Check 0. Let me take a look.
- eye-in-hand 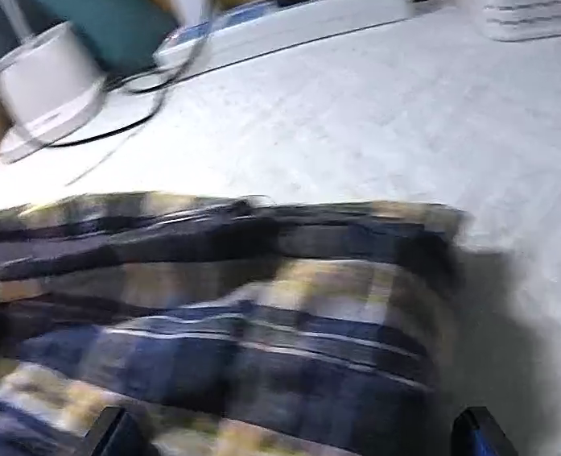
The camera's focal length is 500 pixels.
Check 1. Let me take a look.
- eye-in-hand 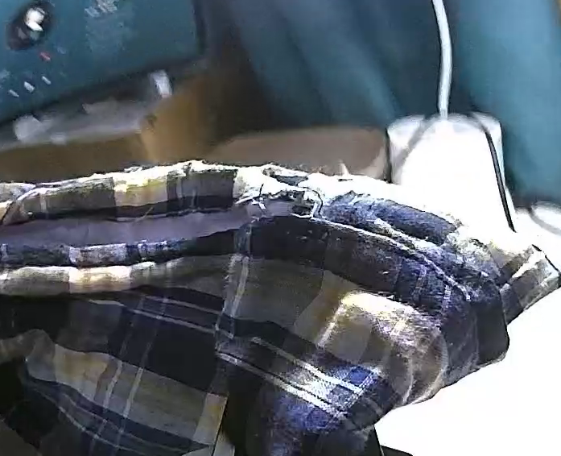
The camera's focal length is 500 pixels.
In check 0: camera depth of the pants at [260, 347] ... 110 millimetres.
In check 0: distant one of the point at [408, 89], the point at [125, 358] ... The point at [408, 89].
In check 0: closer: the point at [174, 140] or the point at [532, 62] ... The point at [532, 62].
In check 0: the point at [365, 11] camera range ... 323 millimetres.
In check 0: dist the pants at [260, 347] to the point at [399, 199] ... 101 millimetres.
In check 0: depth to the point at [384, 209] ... 134 millimetres.
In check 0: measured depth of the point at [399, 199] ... 189 millimetres.
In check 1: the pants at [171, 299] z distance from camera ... 119 millimetres.
